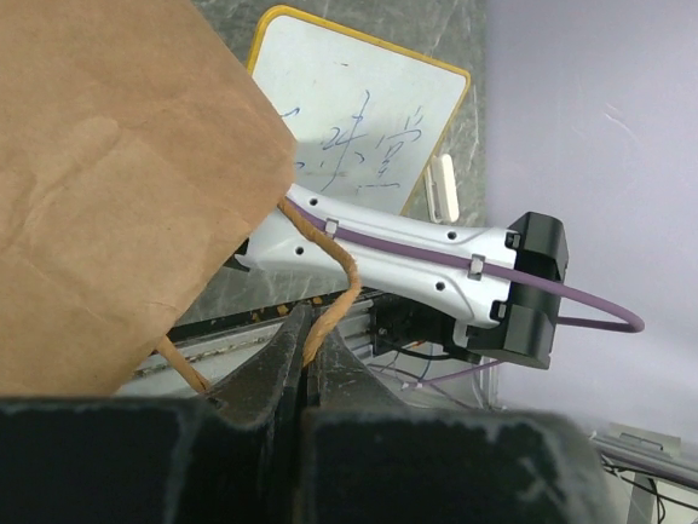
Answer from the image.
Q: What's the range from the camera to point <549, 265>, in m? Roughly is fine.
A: 0.31
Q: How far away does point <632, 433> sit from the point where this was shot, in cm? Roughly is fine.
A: 81
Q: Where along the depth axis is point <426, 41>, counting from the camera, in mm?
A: 712
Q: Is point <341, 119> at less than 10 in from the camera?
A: No.
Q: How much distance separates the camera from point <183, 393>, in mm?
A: 455
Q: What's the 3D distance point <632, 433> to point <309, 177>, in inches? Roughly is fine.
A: 28
